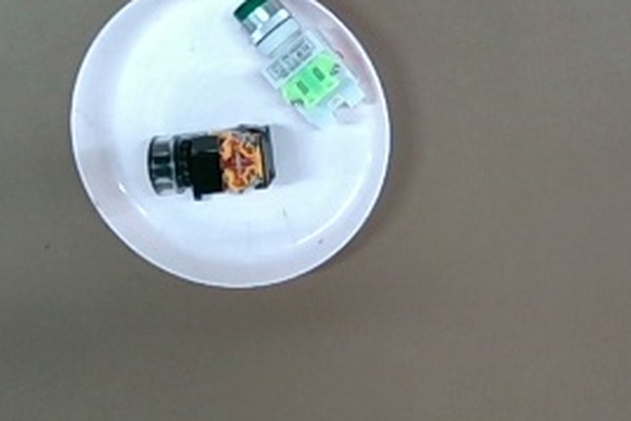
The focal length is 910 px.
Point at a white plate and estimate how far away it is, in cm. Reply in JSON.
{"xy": [169, 66], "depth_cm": 53.4}
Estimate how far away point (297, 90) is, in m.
0.506
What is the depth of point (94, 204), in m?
0.553
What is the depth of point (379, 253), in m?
0.553
